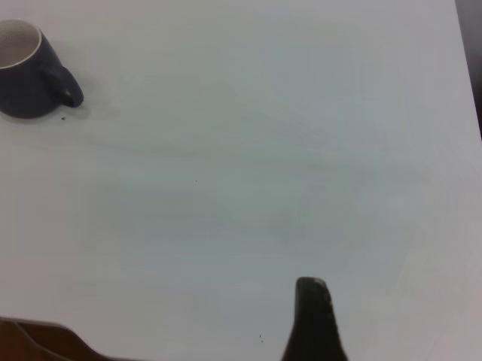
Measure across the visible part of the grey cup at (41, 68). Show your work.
Real size ≈ 10.1 cm
Edges: (41, 31), (41, 116)
Size in the image = 116 - 31 = 85 px
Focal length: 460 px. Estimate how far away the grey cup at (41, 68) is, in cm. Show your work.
Depth = focal length · real size / size in the image = 460 · 10.1 / 85 = 54.7 cm
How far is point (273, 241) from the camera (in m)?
0.494
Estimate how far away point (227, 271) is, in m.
0.478
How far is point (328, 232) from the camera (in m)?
0.499
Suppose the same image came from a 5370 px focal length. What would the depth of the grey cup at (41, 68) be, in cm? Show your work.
Depth = focal length · real size / size in the image = 5370 · 10.1 / 85 = 638.1 cm
